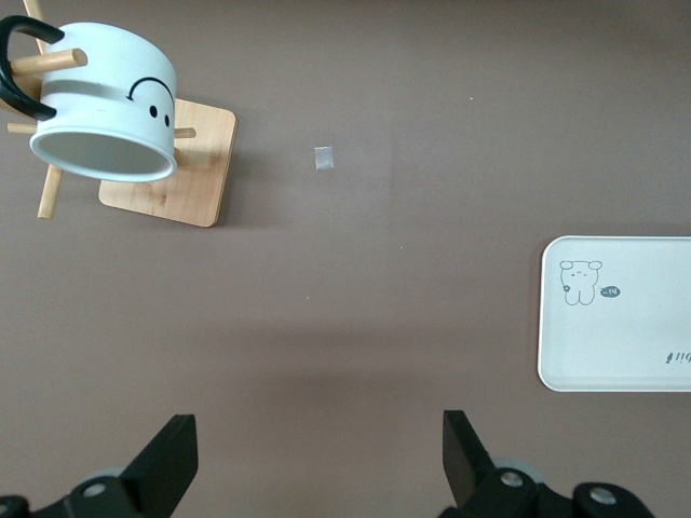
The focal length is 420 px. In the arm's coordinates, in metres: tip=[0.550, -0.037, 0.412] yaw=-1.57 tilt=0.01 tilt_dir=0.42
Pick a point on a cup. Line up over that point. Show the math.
Cup: at (104, 112)
Where the gripper would land: (343, 284)
Offset right in the picture: about -0.153 m
Offset up in the picture: about 0.158 m
Picture right, in the arm's axes = (cos(yaw), sin(yaw)) = (cos(-1.57), sin(-1.57)) = (0.001, -1.000)
Picture up, in the arm's axes = (-sin(yaw), cos(yaw)) = (1.000, 0.001)
Move = offset right * picture right + offset up * picture up = -0.153 * (0.001, -1.000) + 0.158 * (1.000, 0.001) = (0.158, 0.153) m
Goal = tip + move = (0.550, -0.037) + (0.158, 0.153) = (0.708, 0.116) m
Length of the move = sqrt(0.158^2 + 0.153^2) = 0.220 m
Lined up before the move (within 0.02 m)? 0.220 >= 0.02, so no
